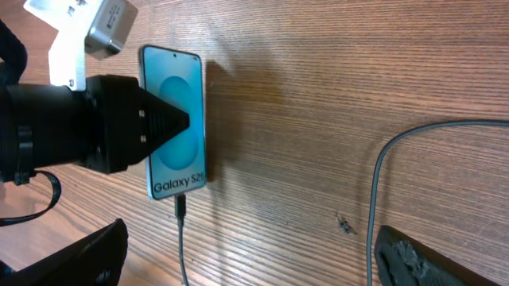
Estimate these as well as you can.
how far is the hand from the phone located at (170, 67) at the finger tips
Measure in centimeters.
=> 20.4
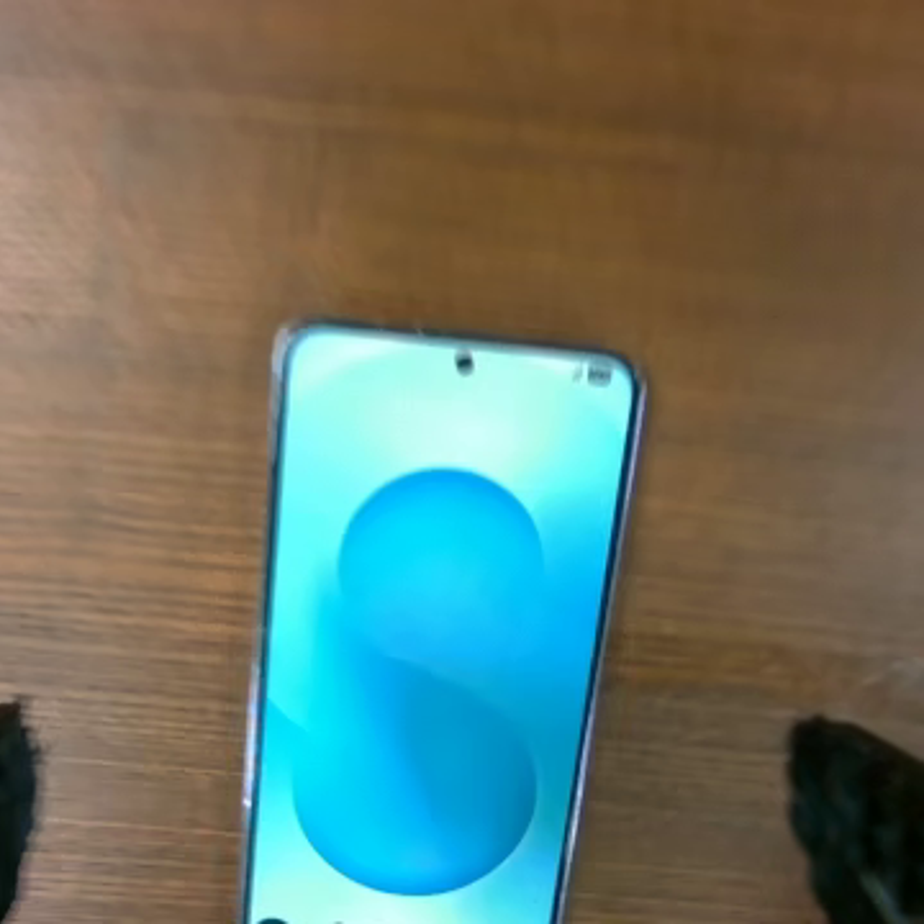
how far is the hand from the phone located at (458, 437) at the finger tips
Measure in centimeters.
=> 7.7
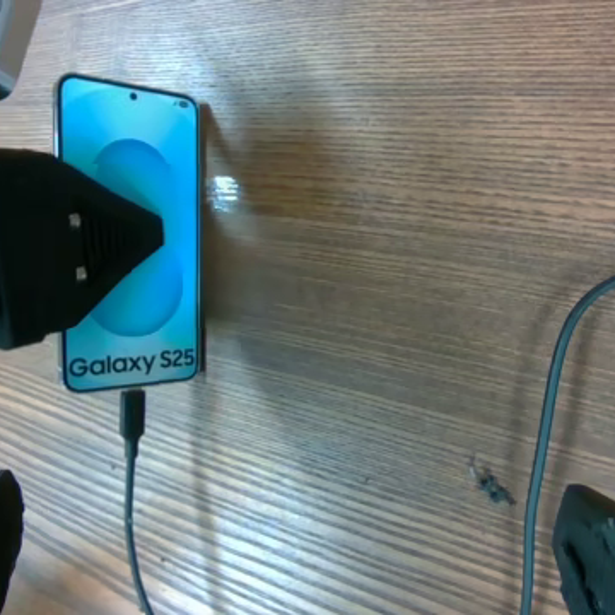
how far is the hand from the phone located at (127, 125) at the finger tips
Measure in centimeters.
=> 21.4
